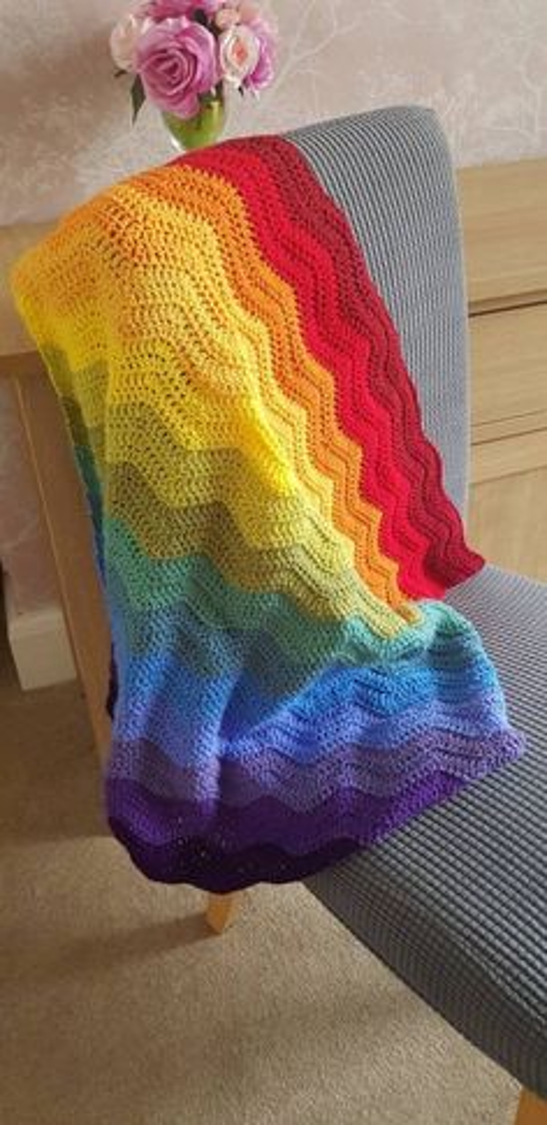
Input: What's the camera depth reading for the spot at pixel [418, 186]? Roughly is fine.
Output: 164 cm.
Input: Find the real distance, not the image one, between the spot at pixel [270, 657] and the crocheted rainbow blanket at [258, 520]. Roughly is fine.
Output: About 14 cm apart.
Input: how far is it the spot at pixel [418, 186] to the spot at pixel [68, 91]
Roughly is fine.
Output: That's roughly 54 cm.
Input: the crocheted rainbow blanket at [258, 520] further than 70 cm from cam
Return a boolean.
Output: True
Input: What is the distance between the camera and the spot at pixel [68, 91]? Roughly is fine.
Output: Estimated at 196 cm.
